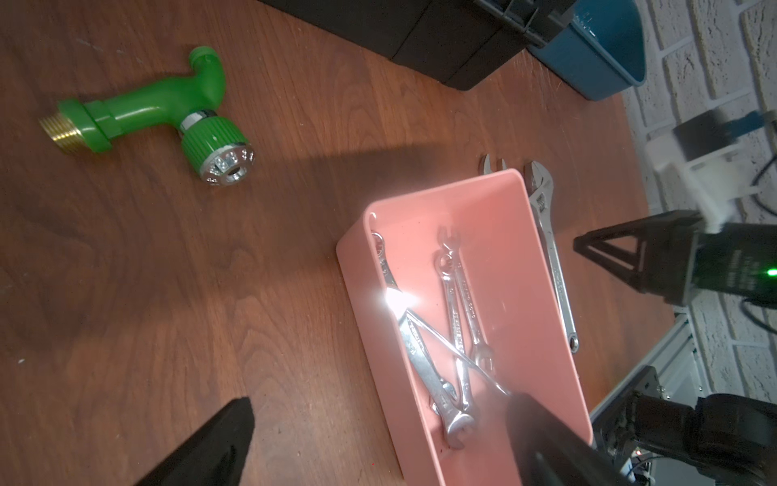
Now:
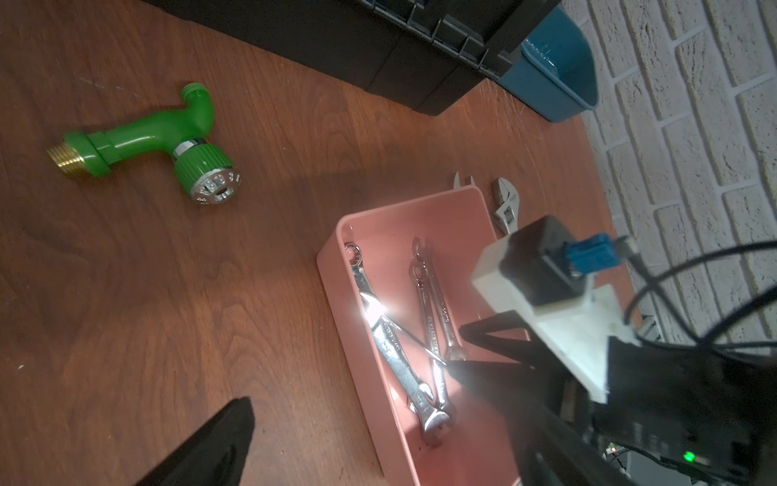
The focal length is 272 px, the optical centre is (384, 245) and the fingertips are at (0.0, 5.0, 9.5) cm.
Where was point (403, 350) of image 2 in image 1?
[426, 347]
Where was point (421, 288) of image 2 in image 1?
[447, 281]
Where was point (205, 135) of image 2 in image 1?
[215, 107]
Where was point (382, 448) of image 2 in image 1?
[403, 450]
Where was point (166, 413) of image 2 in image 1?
[176, 412]
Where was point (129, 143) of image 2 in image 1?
[131, 115]
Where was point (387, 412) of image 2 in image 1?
[412, 413]
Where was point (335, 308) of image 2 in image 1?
[356, 301]
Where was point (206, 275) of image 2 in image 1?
[217, 263]
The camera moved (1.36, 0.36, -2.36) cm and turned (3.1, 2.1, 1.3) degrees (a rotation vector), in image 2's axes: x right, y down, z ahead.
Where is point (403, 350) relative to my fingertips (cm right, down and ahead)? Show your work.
Match in image 1: (426, 347)
Lens distortion: small
Corrected for the turn = (426, 347) rotated by (-3.1, -2.1, -1.3) degrees = (419, 363)
Shift in x = 419 - 403 = 16 px
Pixels from centre = 419 - 384 = 35 px
Depth = (focal length * move right - pixels from centre * move ahead) / shift = (272 * 1.36 - 35 * (-2.36)) / 16 = (369.92 - (-82.6)) / 16 = 452.52 / 16 = 28.3 cm
Right of the camera ~ 2.0 cm
Down from the camera ~ 10.1 cm
Offset = (right, down, depth) - fingertips = (2.0, 10.1, 28.3) - (0.0, 5.0, 9.5) = (2.0, 5.1, 18.8) cm
Between the fingers? no
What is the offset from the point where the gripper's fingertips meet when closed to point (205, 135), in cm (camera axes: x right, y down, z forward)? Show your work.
Match in image 1: (215, 107)
Lens distortion: small
Corrected for the turn = (215, 107) rotated by (-3.1, -2.1, -1.3) degrees = (202, 126)
Shift in y = 126 - 135 = -9 px, too small to triangulate
Depth ~ 21.4 cm
Right of the camera ~ -14.1 cm
Down from the camera ~ -8.1 cm
Offset = (right, down, depth) - fingertips = (-14.1, -8.1, 21.4) - (0.0, 5.0, 9.5) = (-14.1, -13.1, 11.9) cm
Between the fingers? no
